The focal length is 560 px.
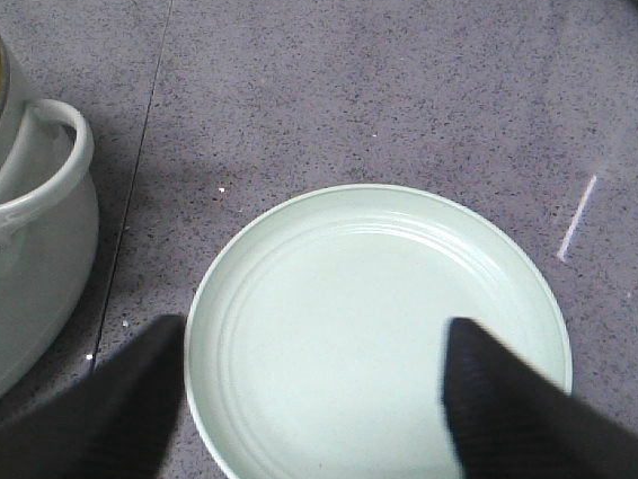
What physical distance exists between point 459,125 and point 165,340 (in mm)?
359

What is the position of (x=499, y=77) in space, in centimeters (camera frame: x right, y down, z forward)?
(14.5, -13.0, 44.9)

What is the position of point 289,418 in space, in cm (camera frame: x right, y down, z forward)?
(-1.5, 9.1, 29.1)

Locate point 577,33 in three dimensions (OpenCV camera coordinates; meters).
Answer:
(0.220, -0.176, 0.478)

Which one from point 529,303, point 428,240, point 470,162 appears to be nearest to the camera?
point 529,303

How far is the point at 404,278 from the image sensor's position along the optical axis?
334 millimetres

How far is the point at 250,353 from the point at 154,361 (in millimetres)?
220

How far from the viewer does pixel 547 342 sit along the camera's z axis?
0.290 m

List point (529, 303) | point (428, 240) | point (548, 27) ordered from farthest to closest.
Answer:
point (548, 27)
point (428, 240)
point (529, 303)

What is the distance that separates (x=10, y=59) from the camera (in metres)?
0.270

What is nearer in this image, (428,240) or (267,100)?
(428,240)

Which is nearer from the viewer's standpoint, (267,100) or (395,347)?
(395,347)

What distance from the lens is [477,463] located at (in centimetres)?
10.1

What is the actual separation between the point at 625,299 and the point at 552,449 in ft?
0.968

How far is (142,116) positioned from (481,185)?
0.265 metres

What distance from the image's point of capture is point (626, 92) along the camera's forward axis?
1.415ft

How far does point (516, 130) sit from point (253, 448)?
0.288 m

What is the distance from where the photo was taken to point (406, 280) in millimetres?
334

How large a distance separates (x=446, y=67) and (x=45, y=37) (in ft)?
1.182

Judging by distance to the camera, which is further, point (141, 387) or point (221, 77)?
point (221, 77)

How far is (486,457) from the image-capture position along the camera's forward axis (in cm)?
9.7

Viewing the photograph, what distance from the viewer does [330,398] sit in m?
0.297

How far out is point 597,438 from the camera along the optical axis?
76 millimetres
